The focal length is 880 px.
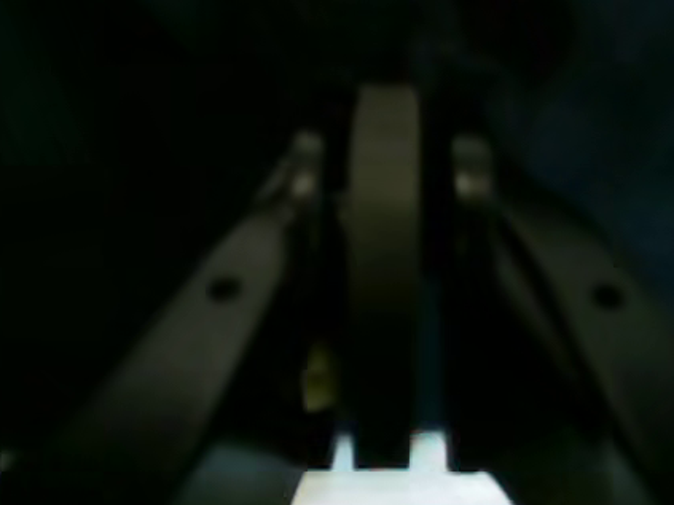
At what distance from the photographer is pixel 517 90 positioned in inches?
6.12

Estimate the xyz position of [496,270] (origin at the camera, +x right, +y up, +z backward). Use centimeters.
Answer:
(1.7, -0.2, -9.0)

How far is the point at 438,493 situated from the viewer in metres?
0.190

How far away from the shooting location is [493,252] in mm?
91

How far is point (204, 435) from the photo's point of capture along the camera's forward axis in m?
0.069

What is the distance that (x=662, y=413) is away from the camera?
2.65 inches

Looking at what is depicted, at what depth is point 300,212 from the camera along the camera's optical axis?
0.098m

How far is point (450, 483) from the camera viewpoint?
19.0 centimetres

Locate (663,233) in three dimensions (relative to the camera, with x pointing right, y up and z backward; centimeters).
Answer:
(6.5, 0.4, -17.0)

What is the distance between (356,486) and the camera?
0.628ft

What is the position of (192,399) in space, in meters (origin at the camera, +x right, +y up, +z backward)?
(-0.011, -0.012, -0.072)

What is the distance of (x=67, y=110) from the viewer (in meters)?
0.165
